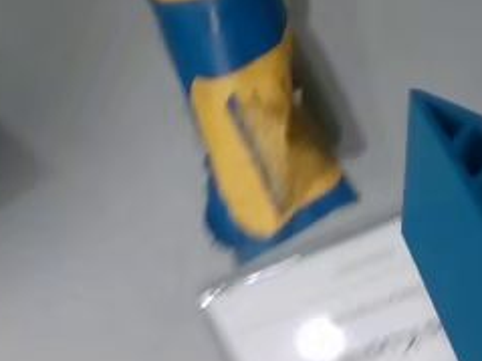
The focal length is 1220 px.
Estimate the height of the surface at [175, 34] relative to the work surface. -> It's 2.6 cm up.
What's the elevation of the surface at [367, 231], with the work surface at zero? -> It's 0.0 cm up.
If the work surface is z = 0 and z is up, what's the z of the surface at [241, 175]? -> It's 3.0 cm up.
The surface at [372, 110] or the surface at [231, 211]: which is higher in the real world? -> It's the surface at [231, 211].
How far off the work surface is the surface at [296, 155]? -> Its height is 2.8 cm.
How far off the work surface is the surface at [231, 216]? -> It's 2.6 cm up.
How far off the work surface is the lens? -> It's 30.9 cm up.
